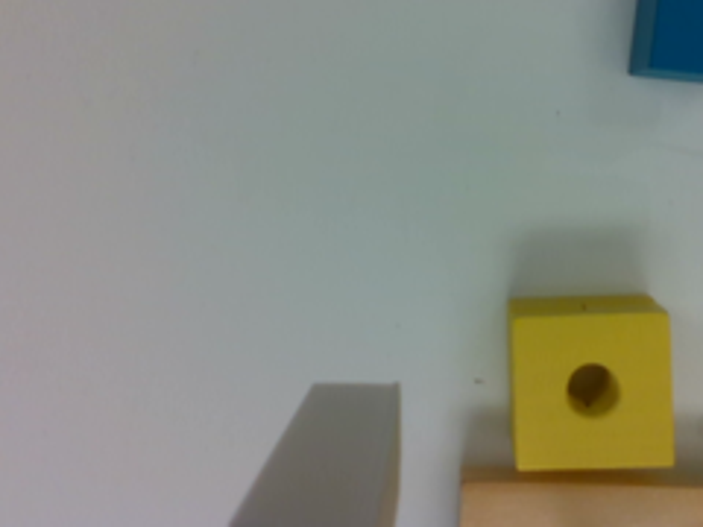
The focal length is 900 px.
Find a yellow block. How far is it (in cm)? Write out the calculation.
Pixel: (590, 358)
Endpoints: (589, 300), (594, 467)
Apparent size = √((594 - 589)² + (467 - 300)²) = 167 px
True size ≈ 5.3 cm
Distance from the camera = focal length · true size / apparent size = 900 · 5.3 / 167 = 28.6 cm
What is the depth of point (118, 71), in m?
0.312
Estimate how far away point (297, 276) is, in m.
0.315
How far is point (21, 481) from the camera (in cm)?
31.8
